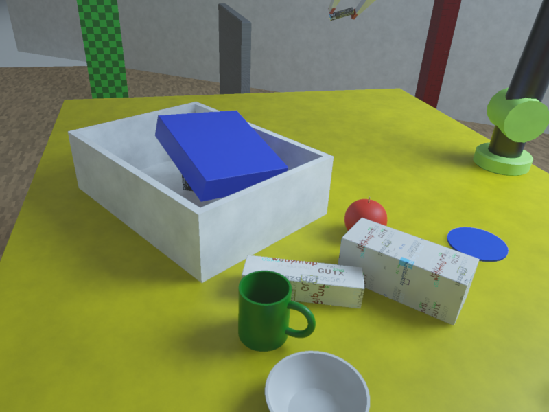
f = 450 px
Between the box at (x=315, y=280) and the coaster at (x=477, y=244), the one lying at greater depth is the coaster.
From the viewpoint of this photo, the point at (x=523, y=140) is 1.017 m away.
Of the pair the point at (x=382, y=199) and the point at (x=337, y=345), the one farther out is the point at (x=382, y=199).
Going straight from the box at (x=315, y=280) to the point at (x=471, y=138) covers 0.843 m.
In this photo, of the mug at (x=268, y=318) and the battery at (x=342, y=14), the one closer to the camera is the mug.
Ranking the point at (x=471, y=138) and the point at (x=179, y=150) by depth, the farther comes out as the point at (x=471, y=138).
